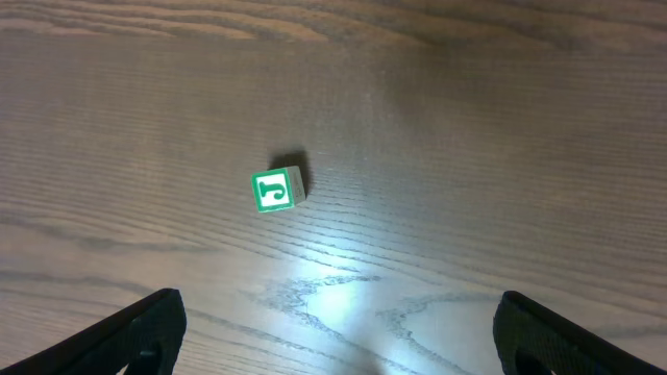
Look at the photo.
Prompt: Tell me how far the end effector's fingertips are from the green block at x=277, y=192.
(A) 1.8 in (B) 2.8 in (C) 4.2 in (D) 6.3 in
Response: (D) 6.3 in

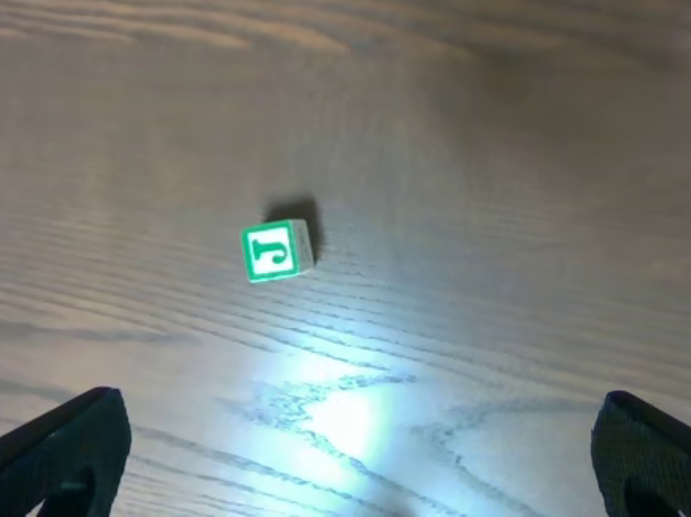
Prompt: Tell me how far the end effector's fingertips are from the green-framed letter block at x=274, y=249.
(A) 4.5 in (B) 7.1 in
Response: (B) 7.1 in

